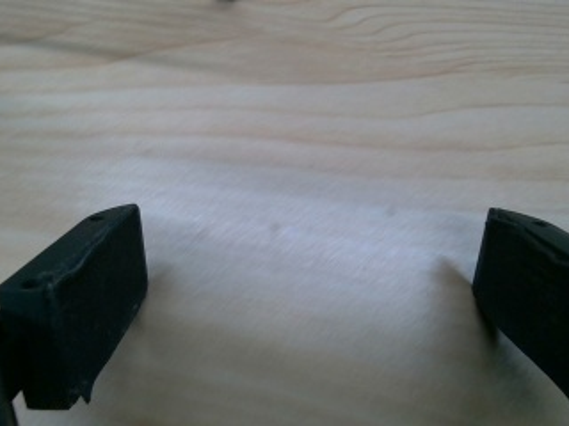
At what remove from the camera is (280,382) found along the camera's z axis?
0.089 meters

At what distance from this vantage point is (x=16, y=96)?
126mm

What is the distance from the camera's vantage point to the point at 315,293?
0.324 feet

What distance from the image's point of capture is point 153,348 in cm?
9.2

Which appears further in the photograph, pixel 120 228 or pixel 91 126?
pixel 91 126

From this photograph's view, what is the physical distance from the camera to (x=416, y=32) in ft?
0.468

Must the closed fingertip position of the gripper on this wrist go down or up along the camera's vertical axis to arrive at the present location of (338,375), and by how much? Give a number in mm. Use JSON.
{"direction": "down", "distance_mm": 32}

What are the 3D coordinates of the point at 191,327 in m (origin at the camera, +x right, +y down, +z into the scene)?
(-0.023, 0.028, 0.095)

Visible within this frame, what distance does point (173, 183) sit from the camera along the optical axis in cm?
11.3

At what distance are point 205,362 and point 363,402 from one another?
0.038 metres

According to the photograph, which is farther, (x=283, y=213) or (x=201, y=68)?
(x=201, y=68)

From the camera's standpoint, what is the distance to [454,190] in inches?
4.46

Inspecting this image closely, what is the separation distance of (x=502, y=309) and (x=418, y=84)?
0.080 metres

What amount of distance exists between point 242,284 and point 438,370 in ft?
0.168

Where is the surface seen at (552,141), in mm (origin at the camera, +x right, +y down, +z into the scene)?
(84, -23, 122)

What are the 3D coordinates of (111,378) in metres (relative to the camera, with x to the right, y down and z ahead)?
(-0.041, 0.039, 0.089)

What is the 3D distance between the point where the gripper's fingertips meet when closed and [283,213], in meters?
0.010

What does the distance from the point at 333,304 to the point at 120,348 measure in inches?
2.09

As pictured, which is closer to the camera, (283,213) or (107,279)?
(107,279)

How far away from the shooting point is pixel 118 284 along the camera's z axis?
2.99 inches

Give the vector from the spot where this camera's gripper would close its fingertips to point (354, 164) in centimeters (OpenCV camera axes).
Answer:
(1.4, -2.1, 0.4)

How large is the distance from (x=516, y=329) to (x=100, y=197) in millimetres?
108

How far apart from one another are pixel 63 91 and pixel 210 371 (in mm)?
104

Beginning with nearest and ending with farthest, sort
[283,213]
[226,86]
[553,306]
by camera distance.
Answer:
[553,306] < [283,213] < [226,86]

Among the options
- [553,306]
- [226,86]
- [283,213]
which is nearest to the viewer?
[553,306]

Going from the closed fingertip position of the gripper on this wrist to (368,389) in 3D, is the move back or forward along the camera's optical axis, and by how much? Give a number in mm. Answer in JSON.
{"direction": "back", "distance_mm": 23}

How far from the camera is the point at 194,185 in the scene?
0.369ft
